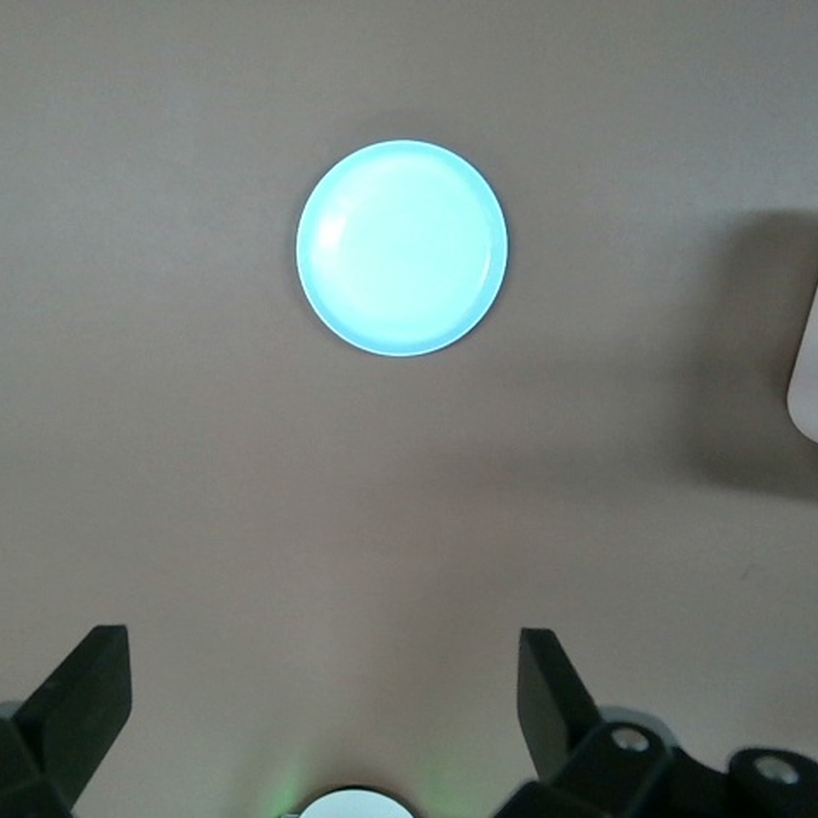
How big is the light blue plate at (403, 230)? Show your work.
Actual span ≈ 18.5 cm
Opposite edges: (402, 142), (402, 355)
Apparent span = 355 - 142 = 213 px
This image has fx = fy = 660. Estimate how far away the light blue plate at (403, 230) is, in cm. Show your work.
Depth = focal length * actual span / apparent span = 660 * 18.5 / 213 = 57.3 cm
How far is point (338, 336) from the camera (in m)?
0.62
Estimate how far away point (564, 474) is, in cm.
63.3
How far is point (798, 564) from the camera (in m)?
0.64
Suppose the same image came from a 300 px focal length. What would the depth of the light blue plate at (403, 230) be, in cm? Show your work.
Depth = focal length * actual span / apparent span = 300 * 18.5 / 213 = 26.1 cm
